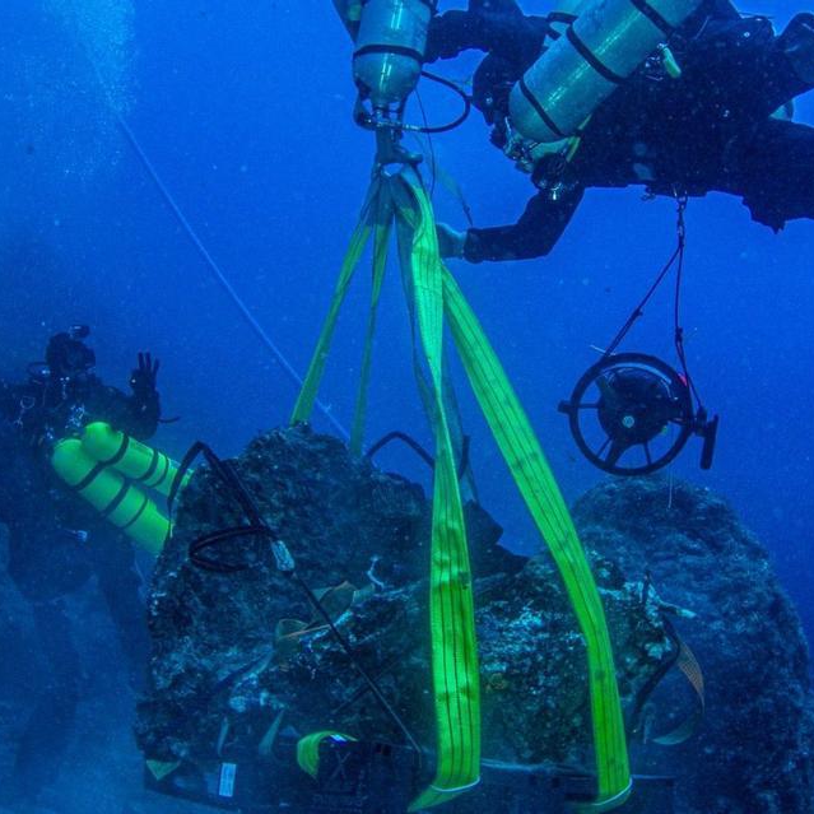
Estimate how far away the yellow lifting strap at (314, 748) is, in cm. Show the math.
Opposite edges: (302, 771), (345, 733)
True span ≈ 14.3 cm
Apparent span = sqrt((345 - 302)^2 + (771 - 733)^2) = 57 px
Focal length ≈ 820 px
Distance = focal length * true span / apparent span = 820 * 14.3 / 57 = 205.7 cm
